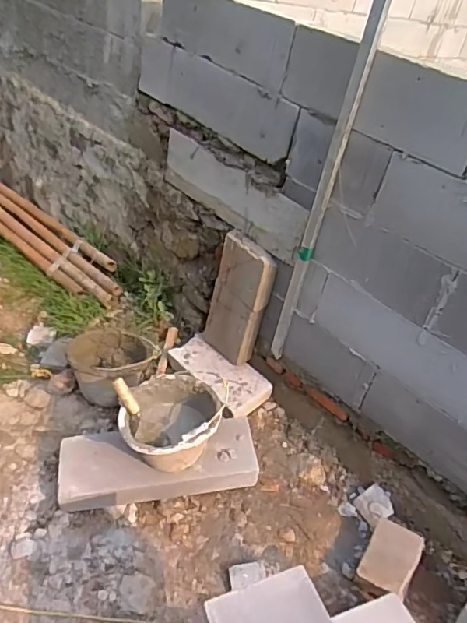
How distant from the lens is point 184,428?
1.499 meters

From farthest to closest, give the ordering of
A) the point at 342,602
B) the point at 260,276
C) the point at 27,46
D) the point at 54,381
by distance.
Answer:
the point at 27,46
the point at 54,381
the point at 260,276
the point at 342,602

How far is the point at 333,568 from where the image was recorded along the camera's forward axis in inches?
55.84

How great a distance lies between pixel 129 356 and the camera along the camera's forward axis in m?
1.826

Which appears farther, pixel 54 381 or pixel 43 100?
pixel 43 100

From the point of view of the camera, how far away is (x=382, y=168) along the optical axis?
1.313m

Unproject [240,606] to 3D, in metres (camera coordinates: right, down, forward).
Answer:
(0.013, 0.505, 0.855)

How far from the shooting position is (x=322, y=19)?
2.392 m

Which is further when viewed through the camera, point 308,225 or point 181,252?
point 181,252

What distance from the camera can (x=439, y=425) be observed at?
1.419 m

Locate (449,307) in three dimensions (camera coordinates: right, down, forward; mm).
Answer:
(557, -11, 1286)

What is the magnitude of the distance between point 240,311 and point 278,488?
595 millimetres

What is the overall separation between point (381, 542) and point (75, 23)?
7.331 feet

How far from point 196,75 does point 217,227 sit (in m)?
0.508

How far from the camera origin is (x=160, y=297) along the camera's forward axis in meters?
2.056

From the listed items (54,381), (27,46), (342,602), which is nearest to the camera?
(342,602)

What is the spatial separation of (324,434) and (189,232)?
885mm

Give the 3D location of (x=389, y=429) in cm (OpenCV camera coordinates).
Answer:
(47.9, 36.2, 153.0)

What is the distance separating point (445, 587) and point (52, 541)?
1102 mm

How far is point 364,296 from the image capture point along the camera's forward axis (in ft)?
4.766

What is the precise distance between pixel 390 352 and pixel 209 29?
1149mm

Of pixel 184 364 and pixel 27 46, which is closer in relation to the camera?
pixel 184 364

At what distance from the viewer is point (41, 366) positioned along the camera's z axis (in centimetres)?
190.5
